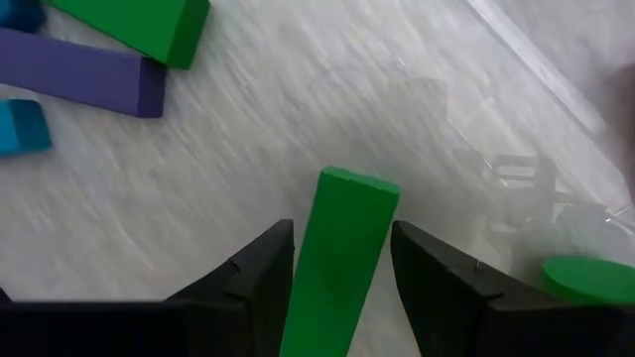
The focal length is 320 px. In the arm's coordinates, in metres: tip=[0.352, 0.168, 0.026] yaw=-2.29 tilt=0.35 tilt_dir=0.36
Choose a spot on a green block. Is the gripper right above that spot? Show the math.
Green block: at (355, 199)
Spot straight below the gripper: (352, 226)
Gap right in the picture ~ 0.001 m
Gap up in the picture ~ 0.010 m
Picture right, in the arm's axes = (cos(yaw), sin(yaw)) = (cos(-2.29), sin(-2.29)) = (-0.659, -0.752)
Picture up, in the arm's axes = (-sin(yaw), cos(yaw)) = (0.752, -0.659)
Move = gap right * picture right + gap up * picture up = 0.001 * (-0.659, -0.752) + 0.010 * (0.752, -0.659) = (0.007, -0.007) m
New position = tip + move = (0.352, 0.168) + (0.007, -0.007) = (0.359, 0.161) m
Length of the move = sqrt(0.007**2 + (-0.007)**2) = 0.010 m
Lined up (within 0.02 m)? 0.010 < 0.02, so yes
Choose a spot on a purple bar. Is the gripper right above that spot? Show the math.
Purple bar: at (109, 79)
Spot straight below the gripper: (352, 226)
Gap right in the picture ~ -0.105 m
Gap up in the picture ~ 0.053 m
Picture right, in the arm's axes = (cos(yaw), sin(yaw)) = (cos(-2.29), sin(-2.29)) = (-0.659, -0.752)
Picture up, in the arm's axes = (-sin(yaw), cos(yaw)) = (0.752, -0.659)
Move = gap right * picture right + gap up * picture up = -0.105 * (-0.659, -0.752) + 0.053 * (0.752, -0.659) = (0.109, 0.044) m
New position = tip + move = (0.352, 0.168) + (0.109, 0.044) = (0.461, 0.212) m
Length of the move = sqrt(0.109**2 + 0.044**2) = 0.118 m
Lined up (within 0.02 m)? 0.118 >= 0.02, so no
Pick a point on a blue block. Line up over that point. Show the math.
Blue block: at (25, 138)
Spot straight below the gripper: (352, 226)
Gap right in the picture ~ -0.160 m
Gap up in the picture ~ 0.028 m
Picture right, in the arm's axes = (cos(yaw), sin(yaw)) = (cos(-2.29), sin(-2.29)) = (-0.659, -0.752)
Picture up, in the arm's axes = (-sin(yaw), cos(yaw)) = (0.752, -0.659)
Move = gap right * picture right + gap up * picture up = -0.160 * (-0.659, -0.752) + 0.028 * (0.752, -0.659) = (0.126, 0.102) m
New position = tip + move = (0.352, 0.168) + (0.126, 0.102) = (0.478, 0.270) m
Length of the move = sqrt(0.126**2 + 0.102**2) = 0.162 m
Lined up before moving (within 0.02 m)? 0.162 >= 0.02, so no
